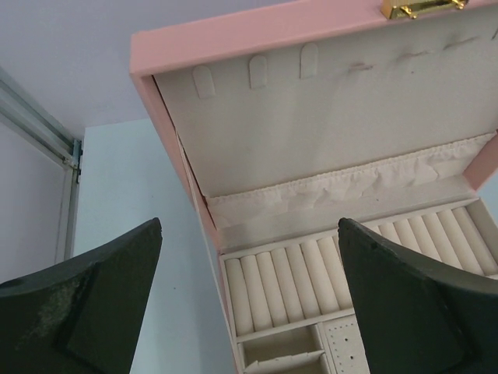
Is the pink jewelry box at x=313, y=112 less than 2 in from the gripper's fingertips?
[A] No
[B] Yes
[A] No
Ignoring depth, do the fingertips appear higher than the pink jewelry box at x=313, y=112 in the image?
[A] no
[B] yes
[A] no
